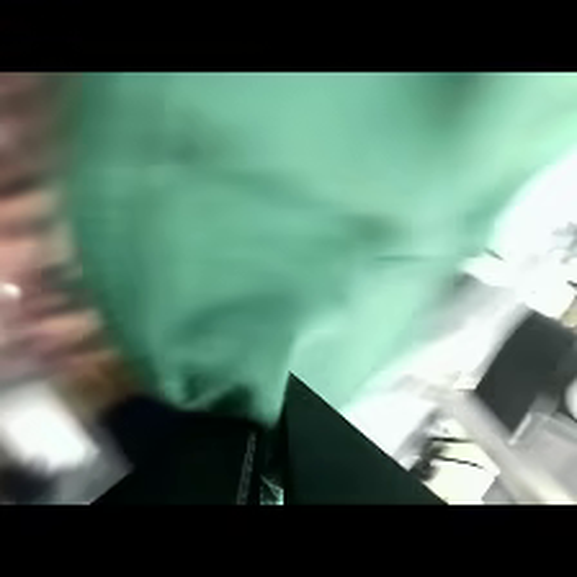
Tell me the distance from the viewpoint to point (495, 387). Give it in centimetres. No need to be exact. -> 62 cm
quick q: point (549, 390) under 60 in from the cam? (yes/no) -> yes
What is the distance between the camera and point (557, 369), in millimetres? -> 586 mm
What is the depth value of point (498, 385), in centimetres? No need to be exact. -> 62 cm
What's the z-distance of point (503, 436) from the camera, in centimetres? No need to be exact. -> 47 cm
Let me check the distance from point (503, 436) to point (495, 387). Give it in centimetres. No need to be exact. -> 16 cm
